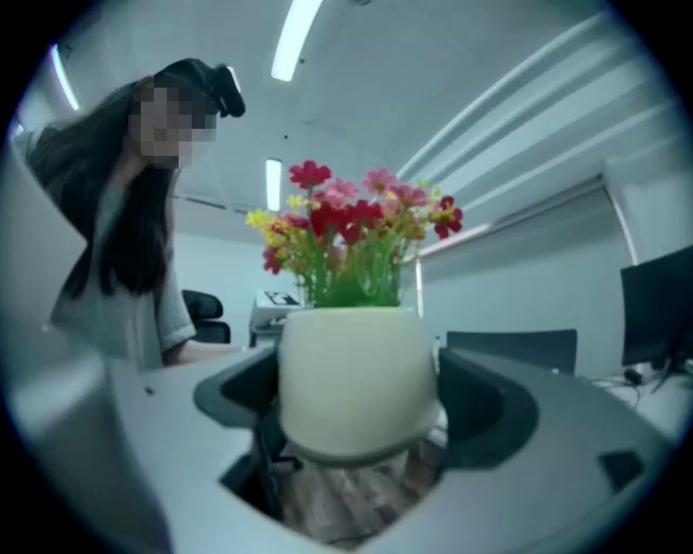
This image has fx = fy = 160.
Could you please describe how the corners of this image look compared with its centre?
The corners are dark, while the centre is much brighter.
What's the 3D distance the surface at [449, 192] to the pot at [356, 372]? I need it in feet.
4.6 ft
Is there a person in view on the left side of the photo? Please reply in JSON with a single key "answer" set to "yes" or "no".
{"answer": "yes"}
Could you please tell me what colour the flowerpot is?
The flowerpot is an off-white or cream colour.
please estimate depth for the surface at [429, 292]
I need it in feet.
5.0 ft
